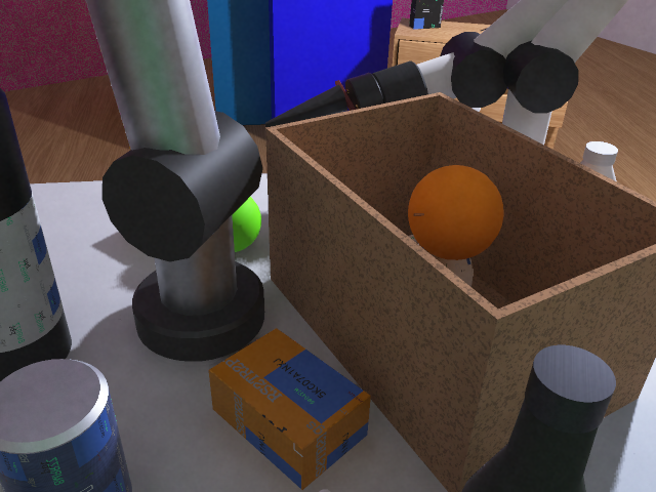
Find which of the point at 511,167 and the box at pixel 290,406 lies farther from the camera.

The point at 511,167.

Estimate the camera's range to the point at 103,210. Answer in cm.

~77.2 centimetres.

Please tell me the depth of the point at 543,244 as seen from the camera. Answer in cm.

~57.8 centimetres.

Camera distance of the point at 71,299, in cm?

~63.0 centimetres.

